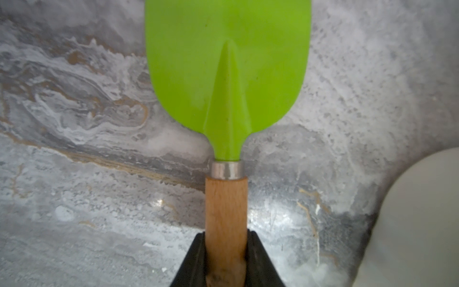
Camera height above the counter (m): 0.09
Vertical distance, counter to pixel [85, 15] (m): 0.00
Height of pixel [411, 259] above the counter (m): 0.03
